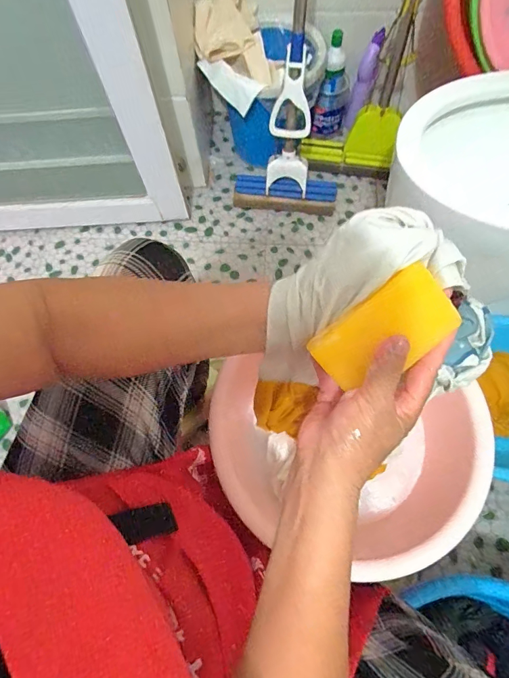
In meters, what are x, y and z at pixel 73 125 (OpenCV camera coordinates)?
(-0.371, -0.438, 0.776)

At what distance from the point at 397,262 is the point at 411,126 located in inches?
20.58

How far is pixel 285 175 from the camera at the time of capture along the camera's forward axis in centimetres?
95.3

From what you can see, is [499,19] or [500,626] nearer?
[500,626]

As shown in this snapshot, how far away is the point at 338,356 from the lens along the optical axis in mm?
301

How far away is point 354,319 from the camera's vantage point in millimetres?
289

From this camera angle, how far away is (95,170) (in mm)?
892

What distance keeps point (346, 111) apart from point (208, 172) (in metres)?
0.432

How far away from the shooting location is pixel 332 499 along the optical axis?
26.1 centimetres

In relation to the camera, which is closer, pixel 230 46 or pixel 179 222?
pixel 230 46

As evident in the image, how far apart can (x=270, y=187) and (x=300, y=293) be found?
0.771 m

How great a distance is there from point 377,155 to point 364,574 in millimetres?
974

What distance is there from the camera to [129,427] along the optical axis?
39.9 centimetres

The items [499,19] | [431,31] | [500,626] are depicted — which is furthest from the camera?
[431,31]

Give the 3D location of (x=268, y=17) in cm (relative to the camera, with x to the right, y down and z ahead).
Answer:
(3.5, -81.3, 95.7)

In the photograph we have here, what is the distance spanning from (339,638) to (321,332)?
0.206 metres

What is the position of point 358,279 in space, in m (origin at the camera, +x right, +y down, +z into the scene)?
(0.077, -0.044, 0.282)

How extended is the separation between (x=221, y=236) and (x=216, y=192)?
6.32 inches

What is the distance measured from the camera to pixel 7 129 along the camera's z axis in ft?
2.577

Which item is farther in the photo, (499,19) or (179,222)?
(179,222)

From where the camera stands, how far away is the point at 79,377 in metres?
0.308

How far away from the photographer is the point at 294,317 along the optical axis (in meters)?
0.308

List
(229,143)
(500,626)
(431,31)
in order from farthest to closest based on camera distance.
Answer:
(229,143) → (431,31) → (500,626)
